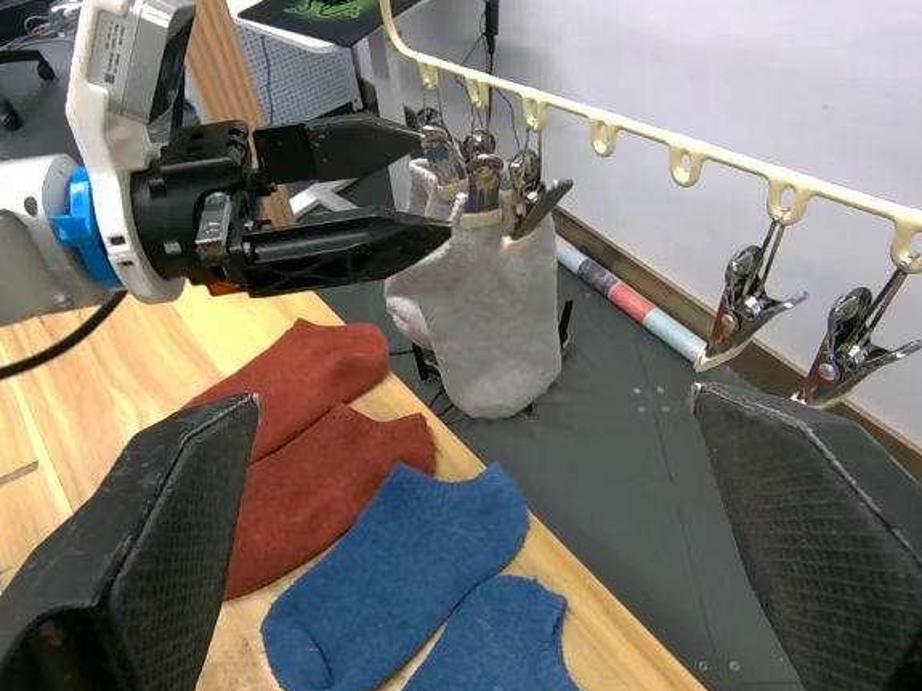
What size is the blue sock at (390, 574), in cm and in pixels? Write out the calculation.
Real size: about 17.4 cm
Opposite edges: (280, 682), (500, 468)
Size in pixels = sqrt((500 - 280)^2 + (682 - 468)^2) = 307 px
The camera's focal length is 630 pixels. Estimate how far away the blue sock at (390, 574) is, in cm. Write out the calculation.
Depth = focal length * real size / size in pixels = 630 * 17.4 / 307 = 35.7 cm
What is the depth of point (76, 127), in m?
0.210
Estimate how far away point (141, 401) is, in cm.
48.5
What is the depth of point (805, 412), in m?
0.083
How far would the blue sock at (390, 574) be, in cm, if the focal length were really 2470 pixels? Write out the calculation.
Depth = focal length * real size / size in pixels = 2470 * 17.4 / 307 = 140.0 cm
